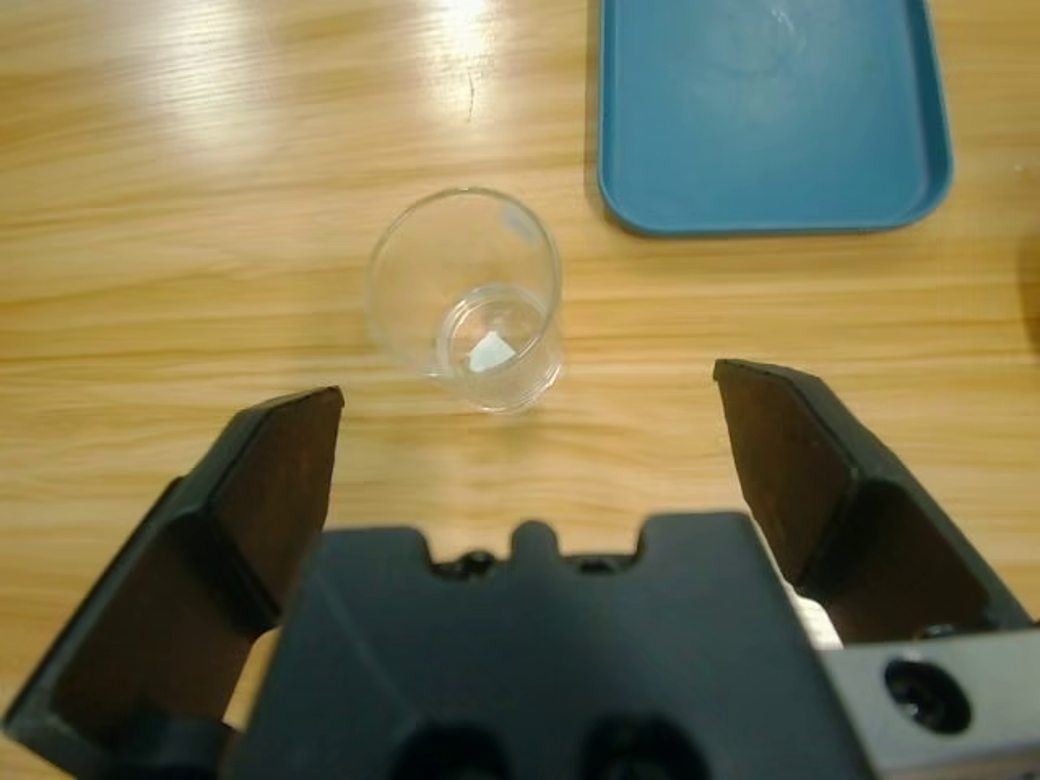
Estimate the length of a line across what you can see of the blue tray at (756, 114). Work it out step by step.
Actual size ≈ 17.1 cm
Edge pixels: (600, 117), (944, 117)
Apparent size = 944 − 600 = 344 px
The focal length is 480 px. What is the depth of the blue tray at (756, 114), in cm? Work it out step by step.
Distance from the camera = focal length × actual size / apparent size = 480 × 17.1 / 344 = 23.9 cm
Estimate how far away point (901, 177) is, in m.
0.237
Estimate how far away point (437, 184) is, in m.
0.270
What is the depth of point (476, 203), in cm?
18.1
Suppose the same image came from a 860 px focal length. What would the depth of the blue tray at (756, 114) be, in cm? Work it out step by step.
Distance from the camera = focal length × actual size / apparent size = 860 × 17.1 / 344 = 42.8 cm
